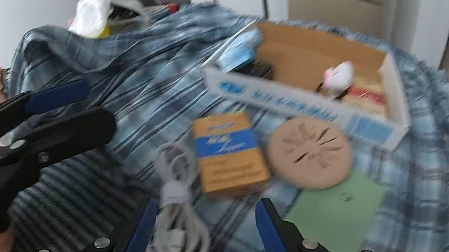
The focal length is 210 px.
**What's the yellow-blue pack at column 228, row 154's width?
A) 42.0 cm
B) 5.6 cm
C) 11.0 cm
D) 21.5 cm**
B

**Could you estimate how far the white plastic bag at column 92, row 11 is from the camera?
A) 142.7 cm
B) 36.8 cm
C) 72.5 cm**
B

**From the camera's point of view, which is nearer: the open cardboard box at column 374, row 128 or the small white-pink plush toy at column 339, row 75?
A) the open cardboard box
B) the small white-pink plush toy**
A

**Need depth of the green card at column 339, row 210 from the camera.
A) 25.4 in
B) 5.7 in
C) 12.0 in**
B

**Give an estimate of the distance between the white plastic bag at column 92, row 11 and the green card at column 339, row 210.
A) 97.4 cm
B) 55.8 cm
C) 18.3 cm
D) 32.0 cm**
B

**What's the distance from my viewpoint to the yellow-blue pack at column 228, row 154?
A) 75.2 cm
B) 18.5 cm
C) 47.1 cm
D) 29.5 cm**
B

